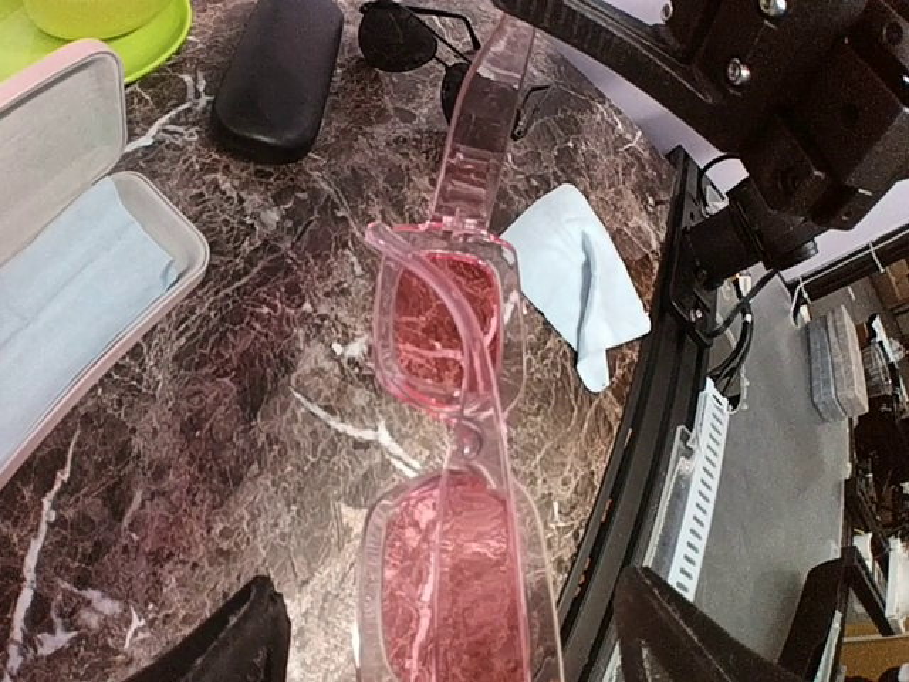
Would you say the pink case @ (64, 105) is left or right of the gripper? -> Going by the photo, left.
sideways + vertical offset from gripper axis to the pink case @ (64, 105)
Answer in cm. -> The sideways and vertical offset from the gripper's axis to the pink case @ (64, 105) is 15 centimetres left and 12 centimetres up.
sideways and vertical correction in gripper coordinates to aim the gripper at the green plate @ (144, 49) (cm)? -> Aligning the claw with the green plate @ (144, 49) in the gripper frame takes 18 centimetres left and 16 centimetres up.
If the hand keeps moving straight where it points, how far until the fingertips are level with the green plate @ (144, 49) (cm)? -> About 20 centimetres along the axis.
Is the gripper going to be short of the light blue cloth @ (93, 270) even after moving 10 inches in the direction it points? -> no
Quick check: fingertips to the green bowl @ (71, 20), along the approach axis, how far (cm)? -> Looks like 16 centimetres.
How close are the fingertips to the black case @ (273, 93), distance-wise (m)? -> 0.24 metres, roughly.
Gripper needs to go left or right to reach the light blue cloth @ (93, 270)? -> Confirmed: left.
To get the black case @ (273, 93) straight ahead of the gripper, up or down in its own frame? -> To aim directly at the black case @ (273, 93), the end effector must shift, in its own frame, up.
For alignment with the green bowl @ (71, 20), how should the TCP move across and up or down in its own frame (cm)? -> The alignment correction needed for the green bowl @ (71, 20) in gripper coordinates is 20 centimetres left and 18 centimetres up.
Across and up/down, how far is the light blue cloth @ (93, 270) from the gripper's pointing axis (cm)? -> The gripper should go 15 centimetres left and 5 centimetres up.
